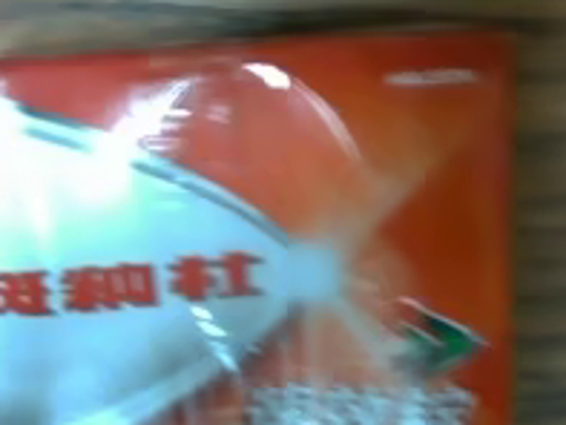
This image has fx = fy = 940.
**Question:** Who's closer to the camera, point (x=337, y=61) or point (x=334, y=12)?
**Answer:** Closer: point (x=337, y=61)

**Question:** Is point (x=311, y=282) nearer than 2.8 inches to the camera or not? (yes/no)
**Answer:** no

**Question:** What's the depth to point (x=432, y=127)?
**Answer:** I'd say 4.2 inches.

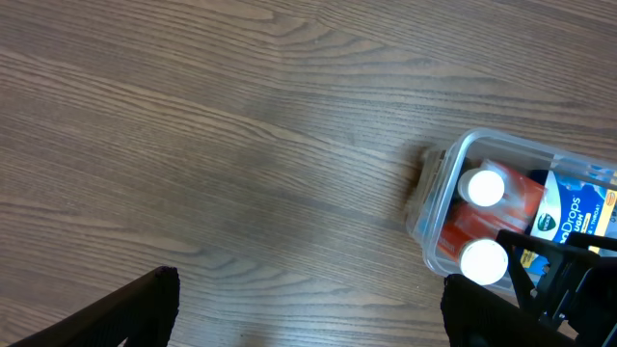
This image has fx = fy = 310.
**Question:** Is point (x=324, y=229) nearer than 8.9 inches to the camera or not? (yes/no)
**Answer:** no

**Question:** What's the depth to point (x=486, y=88)?
**Answer:** I'd say 14.2 inches.

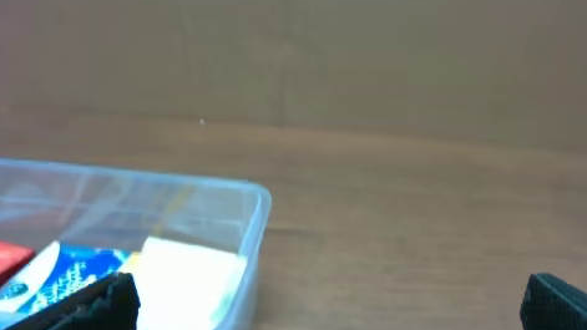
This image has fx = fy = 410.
**Question:** Is point (x=271, y=326) nearer than 8 inches to the camera or not? (yes/no)
**Answer:** no

**Question:** What's the depth to point (x=377, y=311)?
**Answer:** I'd say 12.6 inches.

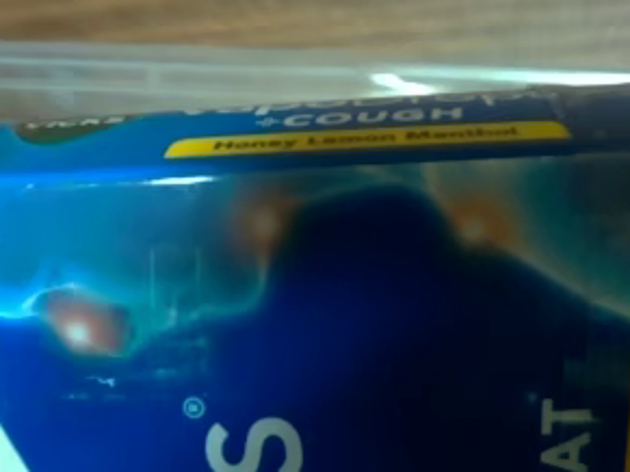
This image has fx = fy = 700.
**Question:** Is point (x=267, y=16) nearer than 20 inches to the camera or not? (yes/no)
**Answer:** yes

**Question:** What's the depth to point (x=557, y=187)?
**Answer:** I'd say 2.0 inches.

